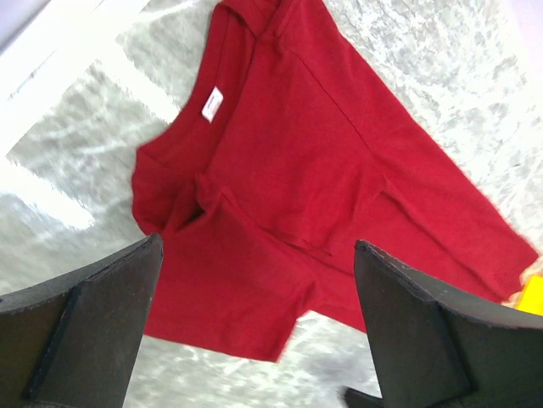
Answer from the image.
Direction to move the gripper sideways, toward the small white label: left.
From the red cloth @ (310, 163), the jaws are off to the left as seen in the photo.
